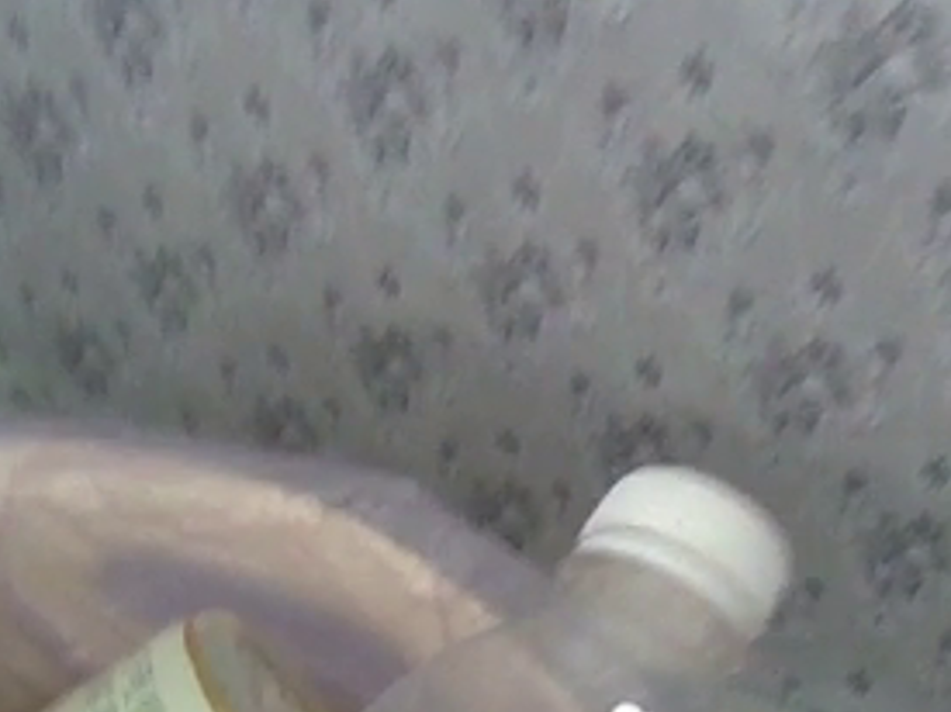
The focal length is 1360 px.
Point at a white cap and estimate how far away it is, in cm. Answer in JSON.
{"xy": [676, 520], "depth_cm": 20.5}
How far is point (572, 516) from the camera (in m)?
0.601
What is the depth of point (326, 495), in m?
0.254
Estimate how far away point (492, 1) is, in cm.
45.4
